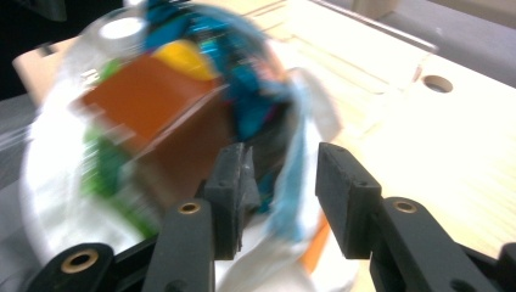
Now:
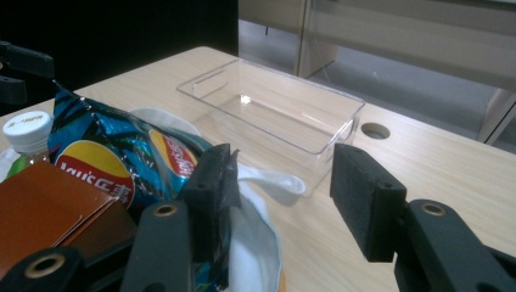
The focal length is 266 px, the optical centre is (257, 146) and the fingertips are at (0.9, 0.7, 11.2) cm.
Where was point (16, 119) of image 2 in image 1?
[113, 24]
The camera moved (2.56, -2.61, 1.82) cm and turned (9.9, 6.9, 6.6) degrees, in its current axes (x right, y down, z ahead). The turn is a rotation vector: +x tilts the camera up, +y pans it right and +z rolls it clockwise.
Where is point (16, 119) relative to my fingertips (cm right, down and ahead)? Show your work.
Match in image 1: (113, 24)
Lens distortion: small
Corrected for the turn = (113, 24) rotated by (-9.9, -6.9, -6.6) degrees = (68, 88)
Parallax in x = 68 - 16 = 52 px
Pixels from centre = 68 - 257 = -189 px
Depth = (focal length * move right - pixels from centre * move ahead) / parallax = (266 * 2.56 - (-189) * 1.82) / 52 = (680.96 - (-343.98)) / 52 = 1024.94 / 52 = 19.7 cm
Right of the camera ~ -18.1 cm
Down from the camera ~ -2.0 cm
From the fingertips = (right, down, depth) - fingertips = (-18.1, -2.0, 19.7) - (0.9, 0.7, 11.2) = (-19.0, -2.7, 8.5) cm
Would the fingertips close on that exact spot? no
